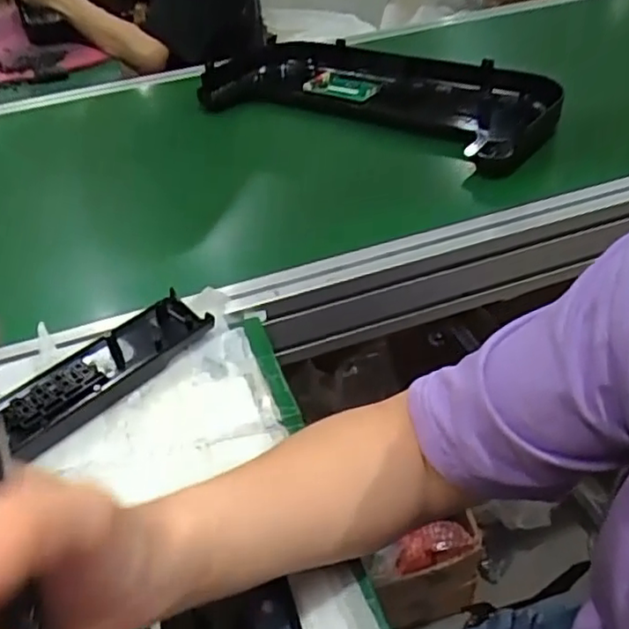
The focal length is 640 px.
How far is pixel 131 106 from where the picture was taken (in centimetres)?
100.1

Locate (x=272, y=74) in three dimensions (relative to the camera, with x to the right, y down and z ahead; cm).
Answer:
(-6.2, -35.6, 94.6)

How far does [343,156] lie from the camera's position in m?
0.92

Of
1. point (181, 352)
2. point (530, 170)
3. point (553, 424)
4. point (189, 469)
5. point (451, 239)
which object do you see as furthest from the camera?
point (530, 170)

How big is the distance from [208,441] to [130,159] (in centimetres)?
76.8

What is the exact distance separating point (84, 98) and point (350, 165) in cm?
42.6

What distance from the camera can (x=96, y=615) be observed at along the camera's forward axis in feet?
0.65

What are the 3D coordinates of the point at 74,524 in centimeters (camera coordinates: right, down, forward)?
(-6.2, 5.4, 16.4)

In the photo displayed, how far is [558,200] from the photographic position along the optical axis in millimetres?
631

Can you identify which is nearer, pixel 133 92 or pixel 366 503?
pixel 366 503

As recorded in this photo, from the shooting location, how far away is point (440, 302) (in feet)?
2.05

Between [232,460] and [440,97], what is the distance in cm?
60.1

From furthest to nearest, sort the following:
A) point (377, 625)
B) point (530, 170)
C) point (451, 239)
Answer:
point (530, 170) > point (451, 239) > point (377, 625)

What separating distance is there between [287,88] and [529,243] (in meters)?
0.51

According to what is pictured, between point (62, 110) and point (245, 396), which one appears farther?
point (62, 110)

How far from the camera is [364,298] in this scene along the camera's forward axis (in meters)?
0.59

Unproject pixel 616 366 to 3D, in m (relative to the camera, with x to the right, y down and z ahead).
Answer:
(0.131, 0.023, 0.278)

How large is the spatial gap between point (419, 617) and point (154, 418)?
0.79 m

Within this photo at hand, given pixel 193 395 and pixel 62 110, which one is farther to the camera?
pixel 62 110

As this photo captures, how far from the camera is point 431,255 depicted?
0.59m

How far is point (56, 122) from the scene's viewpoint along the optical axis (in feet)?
3.25

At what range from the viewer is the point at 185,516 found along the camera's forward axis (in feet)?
0.79

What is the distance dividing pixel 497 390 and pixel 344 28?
1.62 meters
